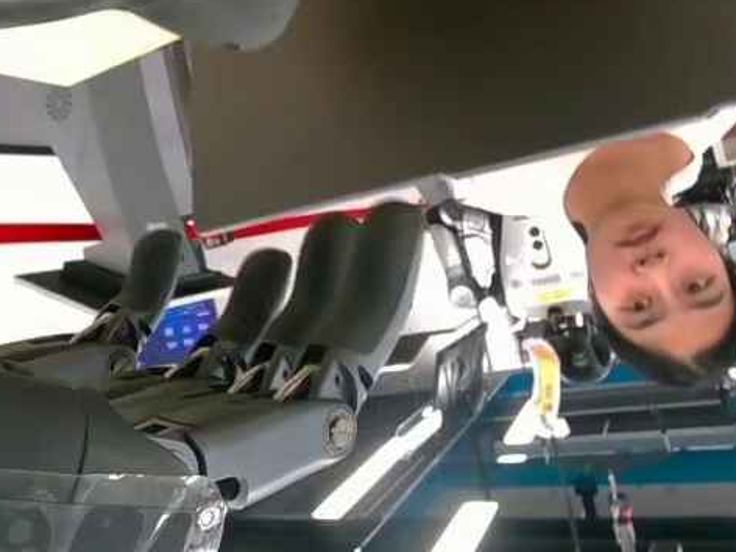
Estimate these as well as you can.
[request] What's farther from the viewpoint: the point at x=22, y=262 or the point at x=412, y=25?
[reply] The point at x=22, y=262
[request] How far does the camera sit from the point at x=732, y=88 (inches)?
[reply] Around 9.9 inches
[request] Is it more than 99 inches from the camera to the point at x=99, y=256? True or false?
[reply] False
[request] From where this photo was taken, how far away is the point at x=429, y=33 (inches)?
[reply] Around 11.9 inches
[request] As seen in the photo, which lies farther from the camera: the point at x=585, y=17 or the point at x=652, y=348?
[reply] The point at x=652, y=348
